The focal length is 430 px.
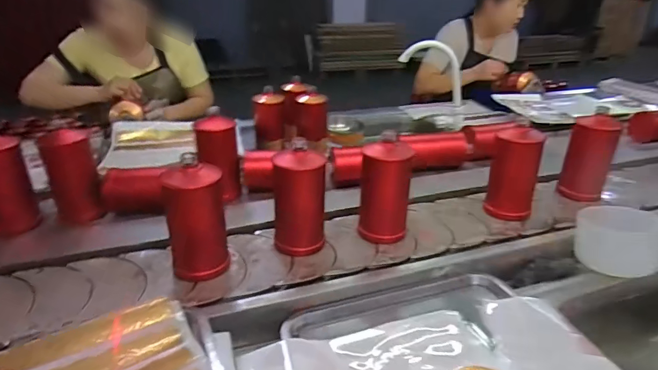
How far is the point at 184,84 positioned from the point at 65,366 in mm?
1120

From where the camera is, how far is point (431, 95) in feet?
5.595

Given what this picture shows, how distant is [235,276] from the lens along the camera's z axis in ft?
2.223

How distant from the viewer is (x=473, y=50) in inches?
70.32

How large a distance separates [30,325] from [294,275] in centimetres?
36.3

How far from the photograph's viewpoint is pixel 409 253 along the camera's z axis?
28.55 inches

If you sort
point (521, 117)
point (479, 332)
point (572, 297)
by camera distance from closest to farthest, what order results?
point (479, 332)
point (572, 297)
point (521, 117)

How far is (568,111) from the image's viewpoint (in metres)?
1.449

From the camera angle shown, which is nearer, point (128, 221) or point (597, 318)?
point (597, 318)

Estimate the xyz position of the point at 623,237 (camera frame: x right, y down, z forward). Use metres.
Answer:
(0.454, 0.081, 0.660)

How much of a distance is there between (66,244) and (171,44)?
33.16 inches

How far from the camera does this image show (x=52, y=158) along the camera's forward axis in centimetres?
80.3

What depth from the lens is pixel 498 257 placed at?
0.734 m

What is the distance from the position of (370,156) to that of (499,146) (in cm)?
26.8

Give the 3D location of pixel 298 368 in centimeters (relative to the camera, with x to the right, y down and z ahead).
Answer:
(-3.7, 21.8, 51.0)

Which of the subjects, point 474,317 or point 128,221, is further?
point 128,221

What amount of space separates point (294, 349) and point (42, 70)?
1359 millimetres

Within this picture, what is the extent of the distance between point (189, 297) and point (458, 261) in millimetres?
431

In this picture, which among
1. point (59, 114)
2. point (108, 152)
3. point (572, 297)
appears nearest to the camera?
point (572, 297)

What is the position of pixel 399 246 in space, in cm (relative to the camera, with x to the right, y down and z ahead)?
(12.3, 10.7, 74.7)

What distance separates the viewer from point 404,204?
755mm

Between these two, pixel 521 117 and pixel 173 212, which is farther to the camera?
pixel 521 117

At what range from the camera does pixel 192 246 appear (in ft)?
2.134
